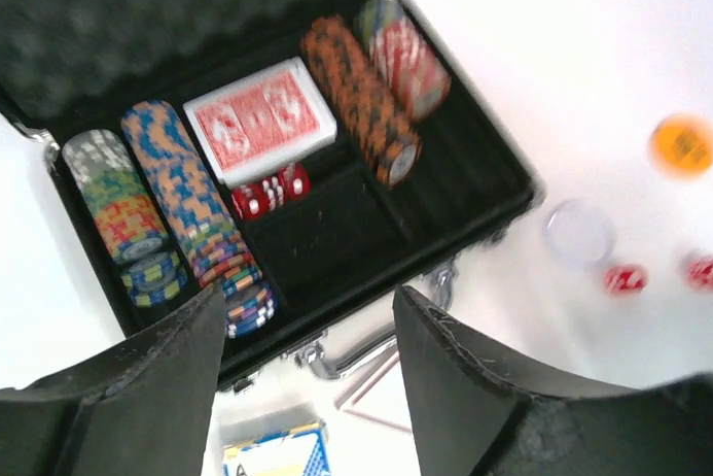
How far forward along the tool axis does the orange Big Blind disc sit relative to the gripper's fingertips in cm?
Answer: 20.9
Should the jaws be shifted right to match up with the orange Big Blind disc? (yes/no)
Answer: Yes.
